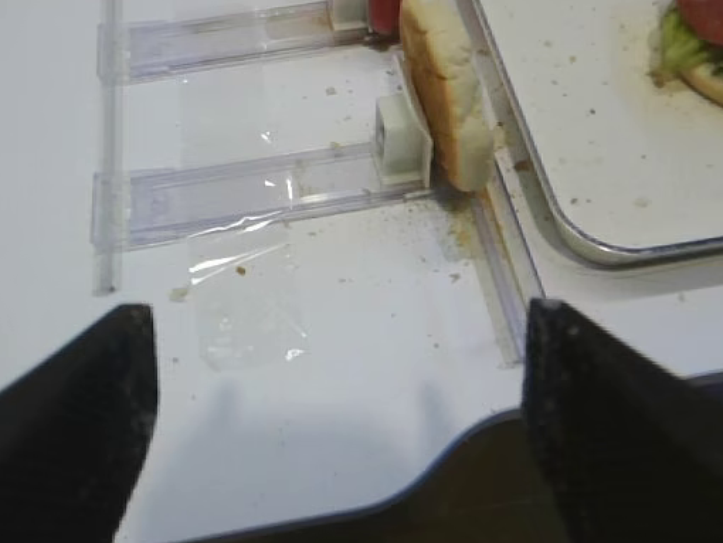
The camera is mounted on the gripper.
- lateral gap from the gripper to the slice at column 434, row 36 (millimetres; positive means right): 37
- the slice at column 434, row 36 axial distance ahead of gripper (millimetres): 156
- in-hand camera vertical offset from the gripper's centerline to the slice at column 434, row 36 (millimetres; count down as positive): -29
